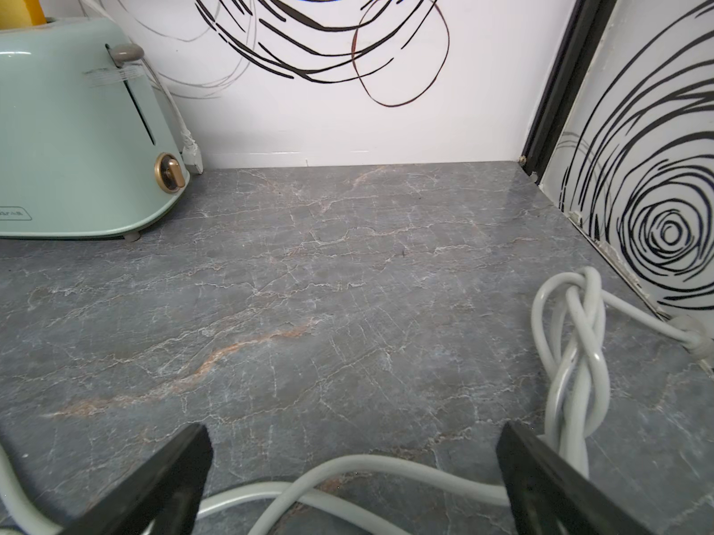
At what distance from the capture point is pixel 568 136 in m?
0.414

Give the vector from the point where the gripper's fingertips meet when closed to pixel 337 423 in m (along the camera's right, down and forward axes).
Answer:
(-0.012, 0.038, 0.087)

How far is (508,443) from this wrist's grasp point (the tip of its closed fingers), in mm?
46

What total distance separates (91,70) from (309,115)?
0.245 m

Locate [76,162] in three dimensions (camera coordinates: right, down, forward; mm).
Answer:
(-235, -82, 249)

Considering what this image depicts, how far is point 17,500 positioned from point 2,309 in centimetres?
17.1

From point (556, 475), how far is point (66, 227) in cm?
39.6

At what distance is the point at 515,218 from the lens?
33.2 cm

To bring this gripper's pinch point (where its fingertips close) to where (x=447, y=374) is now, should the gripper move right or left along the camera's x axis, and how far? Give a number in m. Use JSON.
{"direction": "right", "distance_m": 0.061}

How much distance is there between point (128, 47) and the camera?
24.7 centimetres

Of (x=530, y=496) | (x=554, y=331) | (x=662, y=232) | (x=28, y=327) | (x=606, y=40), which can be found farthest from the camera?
(x=606, y=40)

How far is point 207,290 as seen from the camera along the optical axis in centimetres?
26.1

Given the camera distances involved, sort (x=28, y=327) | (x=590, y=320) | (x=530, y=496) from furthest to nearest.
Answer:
(x=28, y=327), (x=590, y=320), (x=530, y=496)

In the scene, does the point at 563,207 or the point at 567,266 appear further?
the point at 563,207

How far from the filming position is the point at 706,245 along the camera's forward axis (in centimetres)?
25.4

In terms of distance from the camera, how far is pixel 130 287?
10.44 inches

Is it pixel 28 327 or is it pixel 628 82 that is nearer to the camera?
pixel 28 327

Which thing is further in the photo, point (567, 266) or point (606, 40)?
point (606, 40)

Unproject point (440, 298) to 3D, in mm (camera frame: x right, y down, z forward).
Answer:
(70, 24, 252)

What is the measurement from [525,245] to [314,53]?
33.3 centimetres

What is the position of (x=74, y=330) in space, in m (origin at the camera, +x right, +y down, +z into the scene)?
(-0.222, 0.046, 0.234)

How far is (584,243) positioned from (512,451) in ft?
0.942

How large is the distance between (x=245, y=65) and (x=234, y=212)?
18.9 centimetres

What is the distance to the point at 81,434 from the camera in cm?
18.0

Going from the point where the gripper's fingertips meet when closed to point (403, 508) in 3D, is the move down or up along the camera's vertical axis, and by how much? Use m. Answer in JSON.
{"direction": "down", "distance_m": 0.065}

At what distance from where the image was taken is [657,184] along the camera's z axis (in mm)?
294

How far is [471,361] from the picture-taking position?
0.211m
